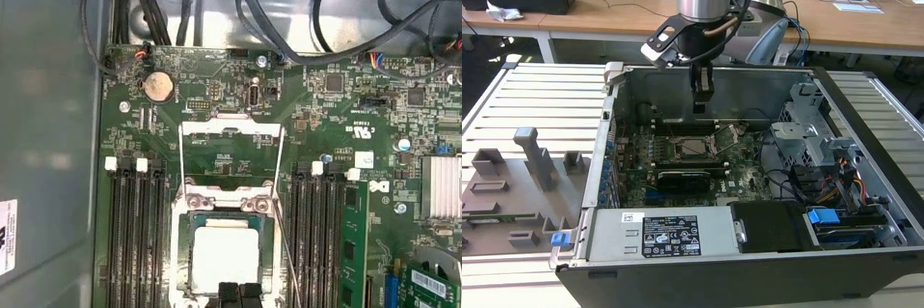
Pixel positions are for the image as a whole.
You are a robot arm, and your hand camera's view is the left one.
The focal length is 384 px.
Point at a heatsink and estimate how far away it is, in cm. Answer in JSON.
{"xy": [457, 187], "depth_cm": 25.6}
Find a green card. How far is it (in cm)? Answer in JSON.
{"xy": [438, 301], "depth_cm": 20.9}
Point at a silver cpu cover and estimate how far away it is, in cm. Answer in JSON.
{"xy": [223, 202], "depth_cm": 25.8}
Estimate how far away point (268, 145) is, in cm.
26.7
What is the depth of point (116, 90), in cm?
26.8
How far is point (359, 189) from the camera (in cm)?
24.0
